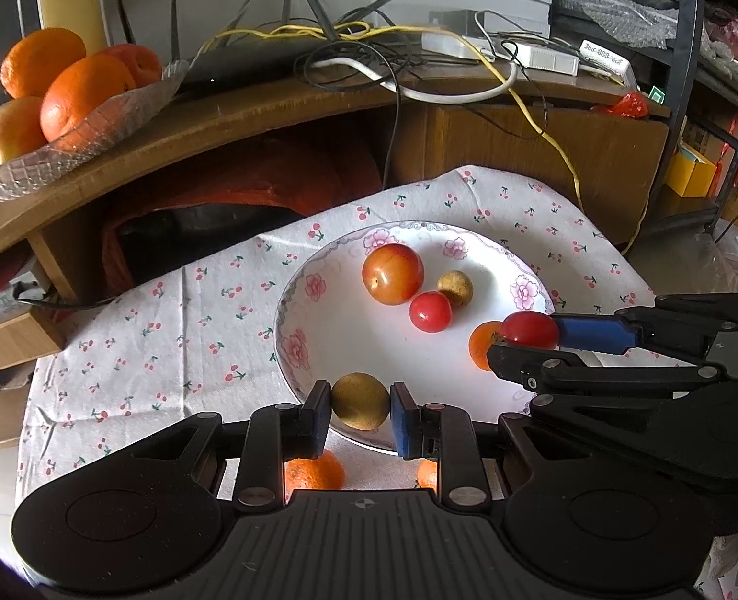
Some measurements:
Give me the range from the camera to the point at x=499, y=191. 13 in
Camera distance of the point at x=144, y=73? 9 in
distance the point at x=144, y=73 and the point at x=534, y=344 15 in
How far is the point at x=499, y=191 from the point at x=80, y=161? 15 in
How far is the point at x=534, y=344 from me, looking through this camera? 6 in
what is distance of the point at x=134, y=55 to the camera 8 in
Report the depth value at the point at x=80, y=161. 8 in
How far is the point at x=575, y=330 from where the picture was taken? 6 in
